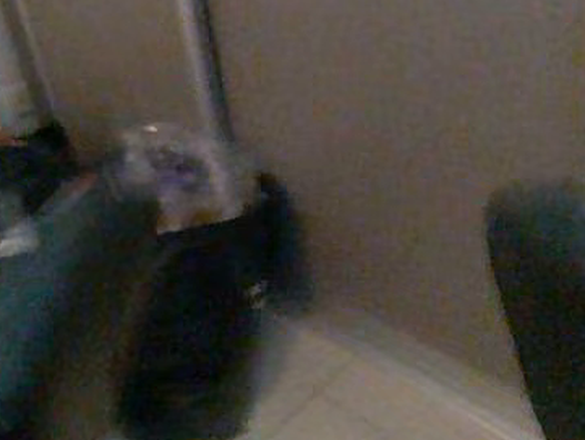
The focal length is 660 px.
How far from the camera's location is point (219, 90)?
3.659 feet

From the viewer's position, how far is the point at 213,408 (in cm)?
102.4

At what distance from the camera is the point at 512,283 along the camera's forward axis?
9.6cm

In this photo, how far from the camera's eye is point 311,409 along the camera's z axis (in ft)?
3.523

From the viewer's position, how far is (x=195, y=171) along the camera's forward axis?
3.421 feet

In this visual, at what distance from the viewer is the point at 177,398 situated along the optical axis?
39.43 inches

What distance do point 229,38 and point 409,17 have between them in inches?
13.84

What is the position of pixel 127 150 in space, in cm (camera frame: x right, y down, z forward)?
(-26.8, -11.3, 106.9)

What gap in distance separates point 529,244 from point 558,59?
0.676 meters

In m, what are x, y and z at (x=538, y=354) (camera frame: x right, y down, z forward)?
(0.032, 0.017, 0.089)

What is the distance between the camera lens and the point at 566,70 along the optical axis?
69.5 cm

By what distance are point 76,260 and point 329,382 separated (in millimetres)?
1075

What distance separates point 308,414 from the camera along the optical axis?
106.8cm

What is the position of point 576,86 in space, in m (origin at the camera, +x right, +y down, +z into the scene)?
(0.297, -0.140, 0.697)

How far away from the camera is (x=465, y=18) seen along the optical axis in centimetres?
74.4
